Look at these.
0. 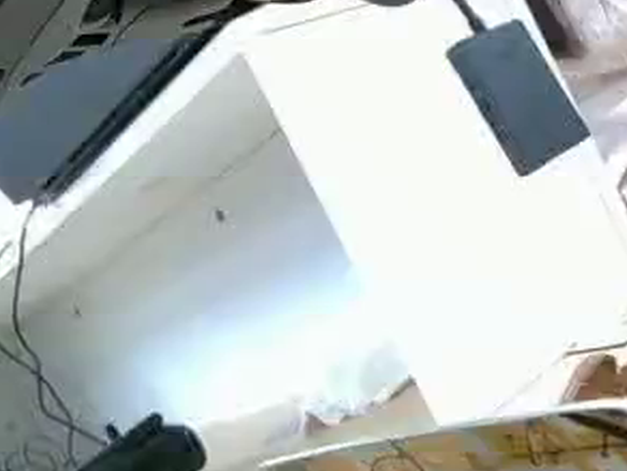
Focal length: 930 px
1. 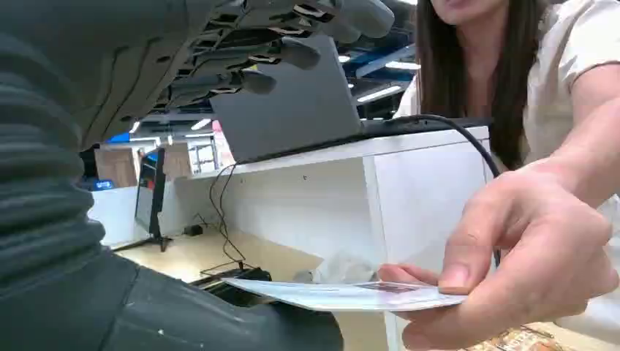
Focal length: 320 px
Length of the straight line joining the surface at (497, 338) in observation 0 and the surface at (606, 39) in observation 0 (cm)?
The surface at (497, 338) in observation 0 and the surface at (606, 39) in observation 0 sit about 36.3 centimeters from each other.

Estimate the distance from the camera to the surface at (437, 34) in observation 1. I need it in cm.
The picture puts the surface at (437, 34) in observation 1 at a depth of 55.9 centimeters.

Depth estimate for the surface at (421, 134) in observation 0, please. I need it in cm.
The surface at (421, 134) in observation 0 lies at roughly 51.0 centimeters from the camera.

